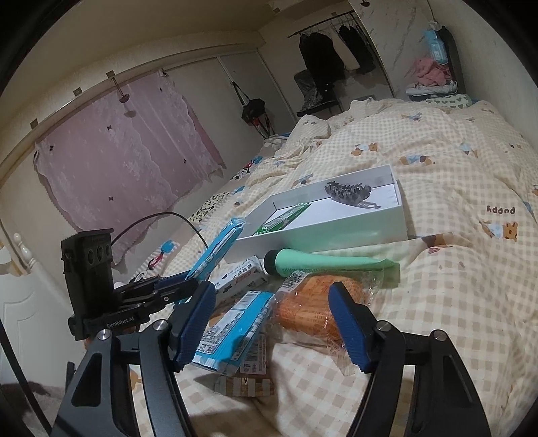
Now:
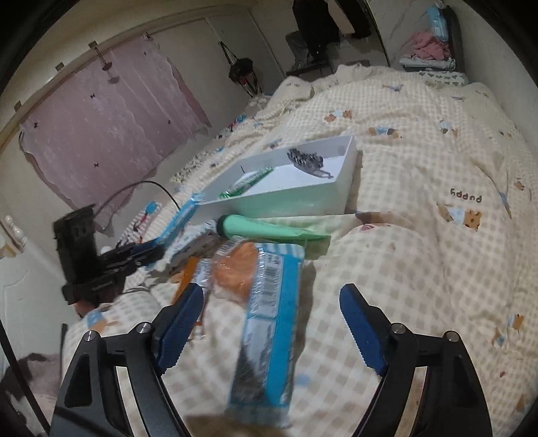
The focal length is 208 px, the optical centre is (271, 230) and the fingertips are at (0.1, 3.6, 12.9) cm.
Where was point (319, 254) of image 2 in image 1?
[396, 282]
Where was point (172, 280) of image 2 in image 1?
[211, 323]
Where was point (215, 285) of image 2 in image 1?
[281, 328]
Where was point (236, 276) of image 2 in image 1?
[314, 314]
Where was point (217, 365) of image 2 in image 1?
[303, 426]
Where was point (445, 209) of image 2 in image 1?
[486, 227]
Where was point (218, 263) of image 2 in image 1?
[282, 301]
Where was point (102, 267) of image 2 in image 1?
[119, 302]
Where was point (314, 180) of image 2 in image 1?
[363, 210]
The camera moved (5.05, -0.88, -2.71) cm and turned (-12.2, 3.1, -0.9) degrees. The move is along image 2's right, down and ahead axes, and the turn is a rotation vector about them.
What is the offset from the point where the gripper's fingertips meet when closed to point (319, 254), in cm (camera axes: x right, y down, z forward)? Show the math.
In image 1: (396, 282)
Lens distortion: too large to triangulate
Estimated depth ≈ 18.6 cm
Right of the camera = (x - centre x) * depth / focal length = (319 - 271) * 18.6 / 208 = 4.3 cm
Down from the camera = (y - centre y) * depth / focal length = (254 - 230) * 18.6 / 208 = 2.1 cm
Offset = (right, down, depth) - fingertips = (4.3, 2.1, 18.6) - (0.1, 3.6, 12.9) = (4.2, -1.5, 5.7) cm
Is that point where the fingertips would close? no
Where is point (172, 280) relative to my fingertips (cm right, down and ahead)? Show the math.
In image 1: (211, 323)
Lens distortion: too large to triangulate
Estimated depth ≈ 24.4 cm
Right of the camera ≈ -12.8 cm
Down from the camera ≈ 6.6 cm
Offset = (right, down, depth) - fingertips = (-12.8, 6.6, 24.4) - (0.1, 3.6, 12.9) = (-12.9, 3.0, 11.5) cm
Is that point where the fingertips would close? no
